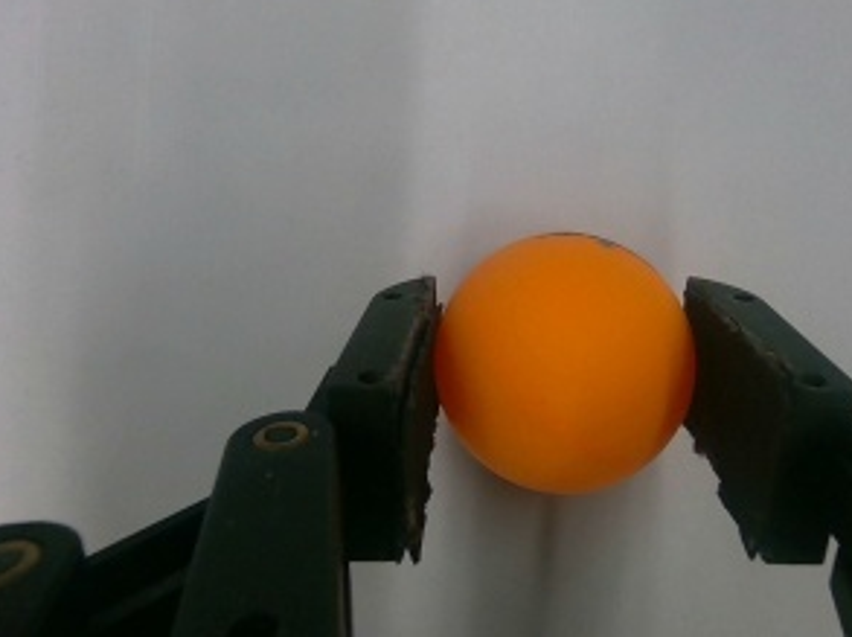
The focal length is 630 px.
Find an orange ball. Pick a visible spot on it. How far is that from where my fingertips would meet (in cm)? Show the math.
Where the fingertips would meet: at (559, 330), depth ≈ 11.4 cm
Orange ball: at (562, 359), depth ≈ 7.5 cm
Ahead = object depth - fingertip depth = 7.5 - 11.4 = -3.9 cm
Right of the fingertips ≈ -0.3 cm
Down from the fingertips ≈ 0.1 cm
Distance = √(ahead² + right² + down²) = √((-3.9)² + (-0.3)² + 0.1²) = 3.9 cm
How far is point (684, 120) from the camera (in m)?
0.123
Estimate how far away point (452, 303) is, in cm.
8.6
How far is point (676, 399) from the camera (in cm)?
8.1
